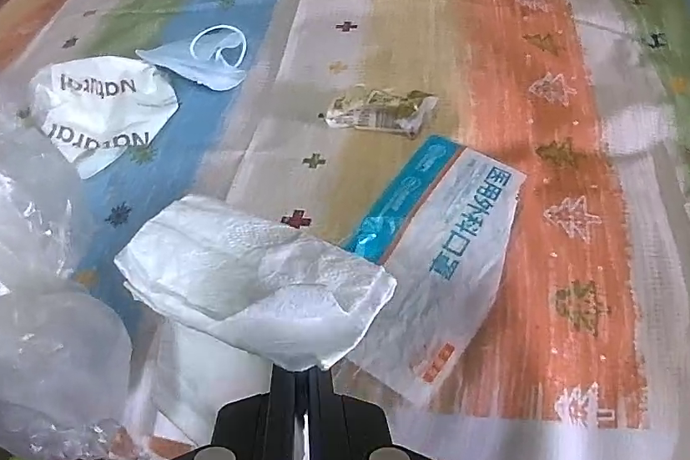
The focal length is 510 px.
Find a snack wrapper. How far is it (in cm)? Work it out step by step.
Location: (376, 108)
Edge pixels: (331, 102), (432, 116)
Apparent size = sqrt((432 - 331)^2 + (116 - 102)^2) = 102 px
Actual size: about 8.3 cm
Depth = focal length * actual size / apparent size = 510 * 8.3 / 102 = 41.5 cm
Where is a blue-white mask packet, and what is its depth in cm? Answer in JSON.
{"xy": [443, 260], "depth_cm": 30.5}
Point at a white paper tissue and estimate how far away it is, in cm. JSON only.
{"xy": [259, 285], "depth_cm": 11.9}
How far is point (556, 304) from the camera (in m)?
0.284
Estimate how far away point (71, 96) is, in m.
0.377
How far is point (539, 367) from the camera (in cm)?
26.1
